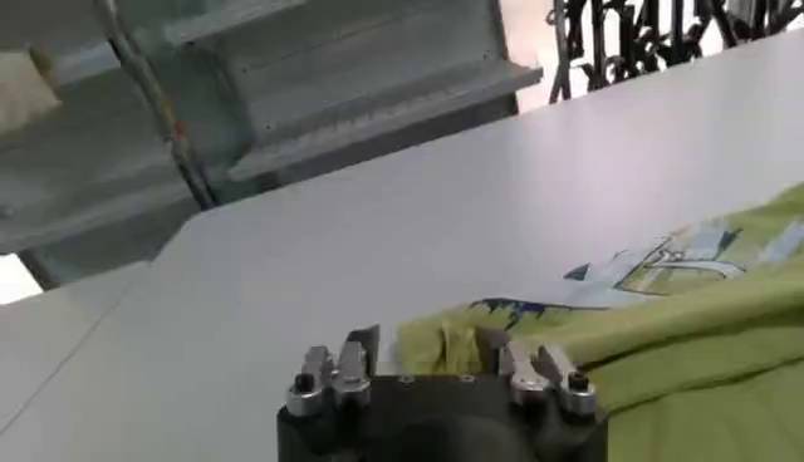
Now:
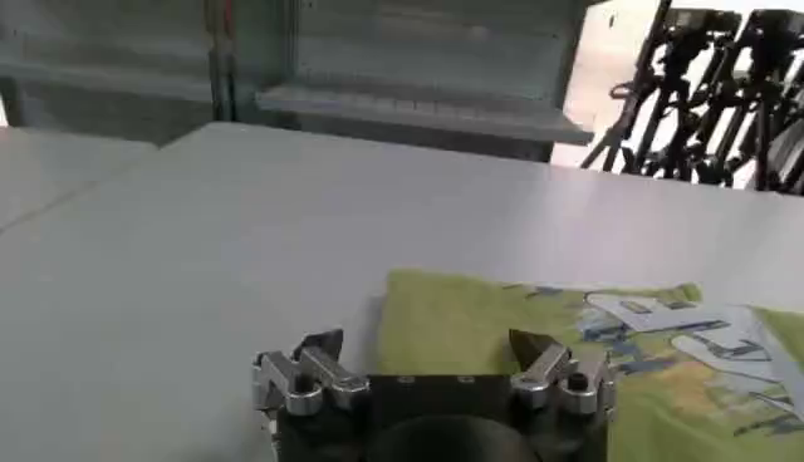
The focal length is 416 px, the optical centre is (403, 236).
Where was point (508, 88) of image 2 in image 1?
[450, 61]
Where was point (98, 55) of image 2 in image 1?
[85, 198]
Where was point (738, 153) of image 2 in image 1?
[696, 20]
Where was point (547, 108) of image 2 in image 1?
[494, 63]
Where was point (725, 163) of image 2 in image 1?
[684, 36]
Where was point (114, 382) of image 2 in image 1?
out of view
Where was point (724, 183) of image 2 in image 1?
[693, 56]
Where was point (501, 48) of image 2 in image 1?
[427, 28]
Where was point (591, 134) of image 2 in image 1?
[540, 70]
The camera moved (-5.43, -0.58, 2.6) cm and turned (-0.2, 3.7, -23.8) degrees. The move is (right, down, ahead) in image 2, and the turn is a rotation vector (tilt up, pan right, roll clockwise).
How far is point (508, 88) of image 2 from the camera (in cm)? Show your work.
Same point in image 1: (450, 61)
Lens distortion: small
Corrected for the turn = (450, 61) rotated by (0.2, -3.7, 23.8) degrees = (490, 89)
Disparity in x = 490 - 508 = -18 px
Pixels from centre = 490 - 403 = 87 px
Depth = (focal length * move right - pixels from centre * move ahead) / disparity = (416 * (-5.43) - 87 * 2.6) / (-18) = (-2258.88 - 226.2) / (-18) = -2485.08 / (-18) = 138.1 cm
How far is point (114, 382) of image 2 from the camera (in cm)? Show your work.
Same point in image 1: out of view, so can't triangulate
Depth ≈ 20.4 cm
